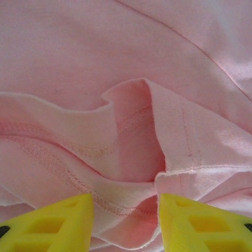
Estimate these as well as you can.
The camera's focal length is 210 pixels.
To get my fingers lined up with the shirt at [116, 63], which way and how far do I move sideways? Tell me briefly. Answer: 0.5 centimetres to the left.
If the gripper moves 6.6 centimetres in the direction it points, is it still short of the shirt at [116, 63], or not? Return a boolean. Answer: False
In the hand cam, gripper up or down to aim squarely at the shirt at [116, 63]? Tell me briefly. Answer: Up, in the camera frame.
